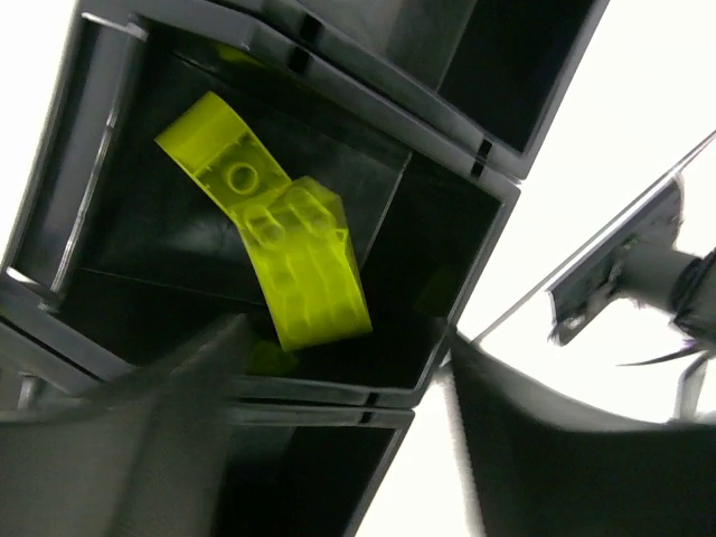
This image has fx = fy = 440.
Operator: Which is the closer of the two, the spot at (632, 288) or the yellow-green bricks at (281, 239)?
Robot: The yellow-green bricks at (281, 239) is in front.
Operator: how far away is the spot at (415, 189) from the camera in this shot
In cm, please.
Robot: About 24.3 cm from the camera.
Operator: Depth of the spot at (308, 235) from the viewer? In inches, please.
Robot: That's 7.0 in.
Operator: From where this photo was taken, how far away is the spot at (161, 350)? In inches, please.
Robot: 6.0 in.
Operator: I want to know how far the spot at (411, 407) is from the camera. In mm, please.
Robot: That's 219 mm.
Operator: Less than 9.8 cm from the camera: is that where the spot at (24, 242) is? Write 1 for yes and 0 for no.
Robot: 0
